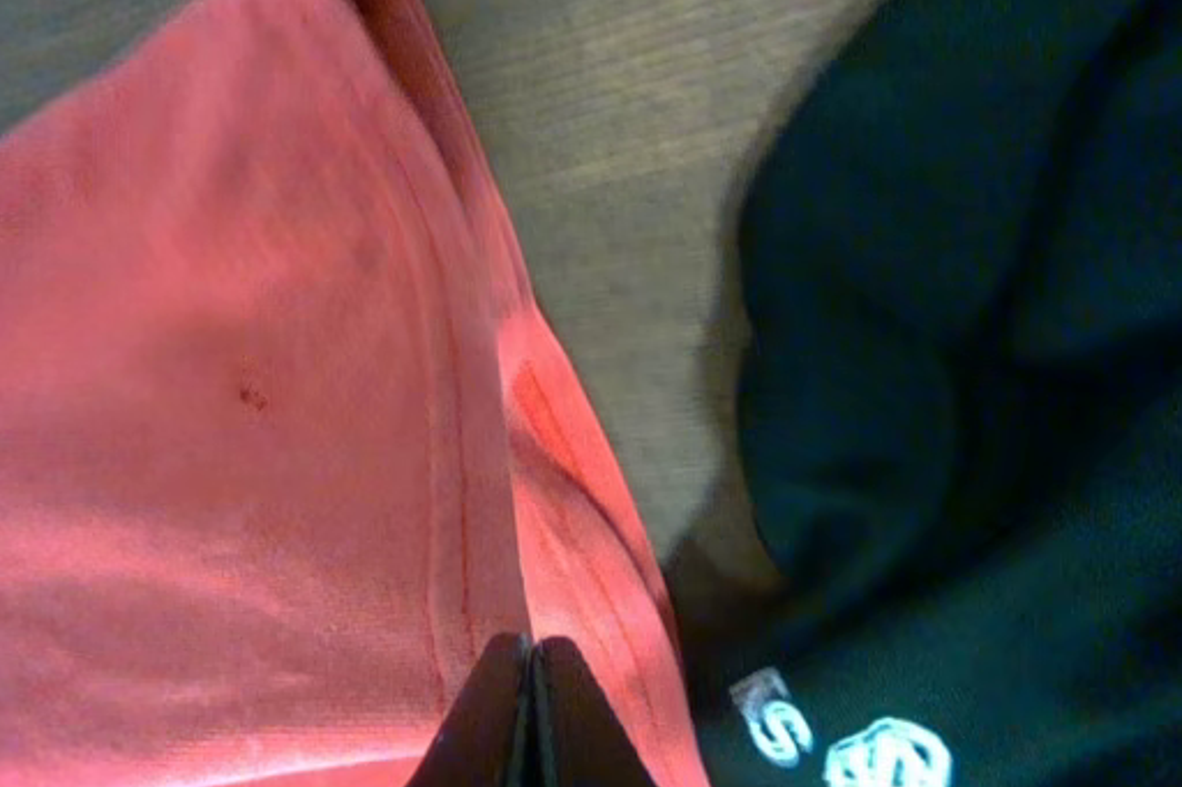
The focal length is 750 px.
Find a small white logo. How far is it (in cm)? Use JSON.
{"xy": [887, 771], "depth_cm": 14.6}
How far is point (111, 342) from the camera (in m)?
0.20
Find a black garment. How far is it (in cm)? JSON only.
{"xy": [1010, 215], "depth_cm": 14.2}
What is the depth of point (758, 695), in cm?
14.5
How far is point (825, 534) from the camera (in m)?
0.14
